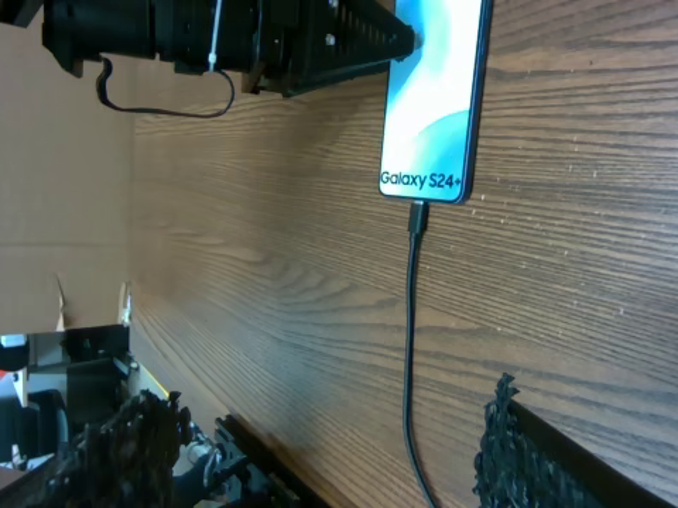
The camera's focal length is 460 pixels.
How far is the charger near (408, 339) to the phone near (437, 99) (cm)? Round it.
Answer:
It comes to 17 cm.
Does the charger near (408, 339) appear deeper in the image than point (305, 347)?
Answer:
no
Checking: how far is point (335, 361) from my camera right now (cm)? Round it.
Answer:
About 39 cm.
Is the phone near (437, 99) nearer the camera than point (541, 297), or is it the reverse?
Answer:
Point (541, 297) is closer.
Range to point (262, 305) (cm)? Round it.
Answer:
About 48 cm.
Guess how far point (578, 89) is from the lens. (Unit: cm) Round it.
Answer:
Its depth is about 24 cm.
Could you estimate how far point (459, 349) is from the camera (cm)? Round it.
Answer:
I'd say 30 cm.
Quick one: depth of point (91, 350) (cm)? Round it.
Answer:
Its depth is about 331 cm.
